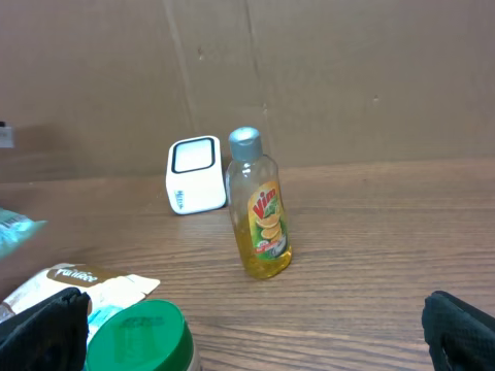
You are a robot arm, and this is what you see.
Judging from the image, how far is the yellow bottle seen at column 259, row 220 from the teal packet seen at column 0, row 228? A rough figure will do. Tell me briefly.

Just about 0.27 metres.

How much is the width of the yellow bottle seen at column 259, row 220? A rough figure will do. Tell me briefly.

Something like 0.06 metres.

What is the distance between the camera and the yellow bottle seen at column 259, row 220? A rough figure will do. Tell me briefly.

About 0.34 metres.

